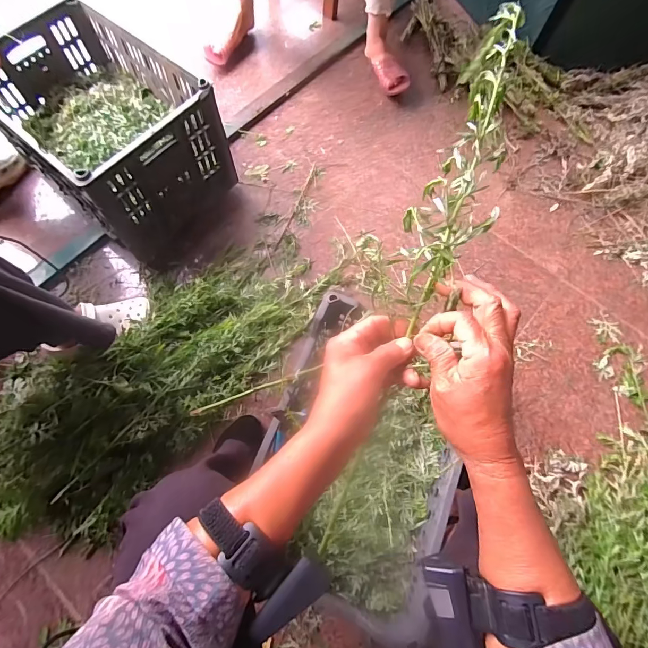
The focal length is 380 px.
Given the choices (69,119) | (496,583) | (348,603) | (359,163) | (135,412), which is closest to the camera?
(496,583)

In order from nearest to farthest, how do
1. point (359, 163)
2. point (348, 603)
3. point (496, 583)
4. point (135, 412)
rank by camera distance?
1. point (496, 583)
2. point (348, 603)
3. point (135, 412)
4. point (359, 163)

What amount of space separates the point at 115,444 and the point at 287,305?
45.1cm

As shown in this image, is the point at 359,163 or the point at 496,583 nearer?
the point at 496,583

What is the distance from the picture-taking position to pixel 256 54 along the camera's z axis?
116.0 cm

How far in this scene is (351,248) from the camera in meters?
0.950

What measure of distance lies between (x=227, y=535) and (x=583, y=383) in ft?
2.805

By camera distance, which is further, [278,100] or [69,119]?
[278,100]

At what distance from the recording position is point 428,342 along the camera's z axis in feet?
1.052

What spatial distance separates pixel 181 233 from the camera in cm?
94.8

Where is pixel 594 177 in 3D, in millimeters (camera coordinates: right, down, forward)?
(697, -377, 1021)

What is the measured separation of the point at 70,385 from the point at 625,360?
116.6 cm

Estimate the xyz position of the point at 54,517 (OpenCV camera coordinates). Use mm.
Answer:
(-511, 366, 688)

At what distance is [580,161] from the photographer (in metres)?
1.046

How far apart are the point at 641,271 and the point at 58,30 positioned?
4.800 feet

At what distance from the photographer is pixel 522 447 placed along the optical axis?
0.781 metres

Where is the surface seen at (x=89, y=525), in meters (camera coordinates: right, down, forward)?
(-0.447, 0.383, 0.693)

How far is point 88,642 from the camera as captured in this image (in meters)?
0.228

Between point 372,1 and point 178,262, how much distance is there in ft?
2.643

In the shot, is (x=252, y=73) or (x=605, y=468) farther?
(x=252, y=73)

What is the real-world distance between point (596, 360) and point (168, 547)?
0.930 meters

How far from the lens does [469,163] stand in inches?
12.77

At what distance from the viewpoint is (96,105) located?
0.843 m
